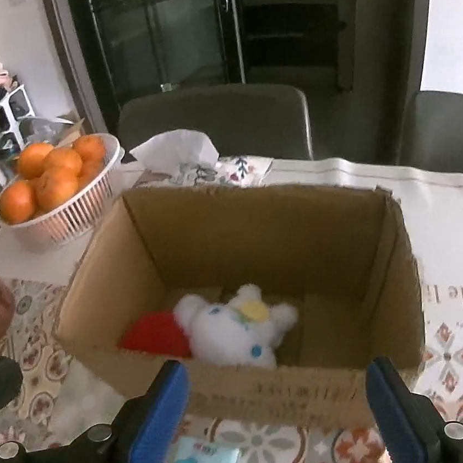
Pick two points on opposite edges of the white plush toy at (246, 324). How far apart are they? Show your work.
Actual size ≈ 10.2 cm
Endpoints: (176, 320), (291, 328)
Size in the image = √((291 - 176)² + (328 - 320)²) = 115 px
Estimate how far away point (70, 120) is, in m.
1.374
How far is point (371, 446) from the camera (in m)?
0.270
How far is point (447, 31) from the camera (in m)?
0.877
